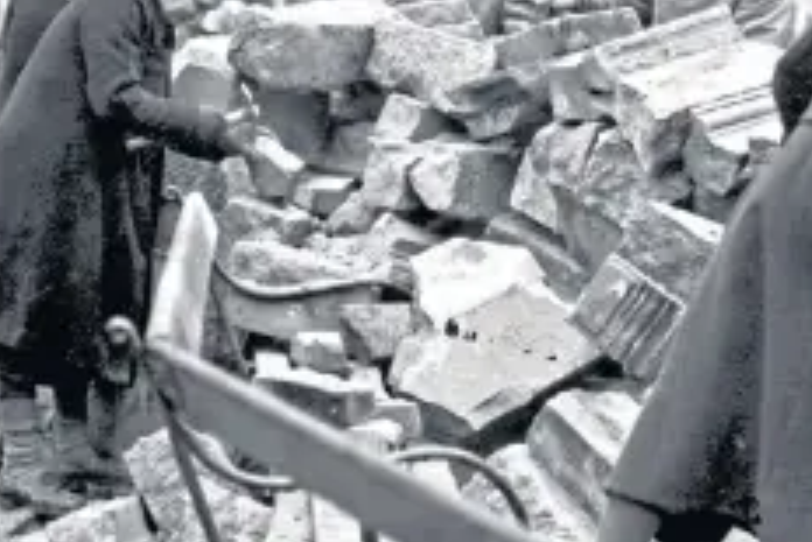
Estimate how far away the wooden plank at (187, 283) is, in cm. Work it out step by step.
Edge pixels: (198, 191), (177, 346)
Actual size ≈ 31.4 cm
Size in the image = √((198 − 177)² + (346 − 191)²) = 156 px
Focal length ≈ 2260 px
Distance = focal length × actual size / size in the image = 2260 × 31.4 / 156 = 454.9 cm
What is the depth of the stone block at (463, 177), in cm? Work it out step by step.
Edge pixels: (408, 177), (515, 177)
Actual size ≈ 38.7 cm
Size in the image = 515 − 408 = 107 px
Distance = focal length × actual size / size in the image = 2260 × 38.7 / 107 = 817.4 cm
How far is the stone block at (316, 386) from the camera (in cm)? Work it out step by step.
Edge pixels: (253, 376), (377, 408)
Actual size ≈ 36.8 cm
Size in the image = √((377 − 253)² + (408 − 376)²) = 128 px
Distance = focal length × actual size / size in the image = 2260 × 36.8 / 128 = 649.8 cm
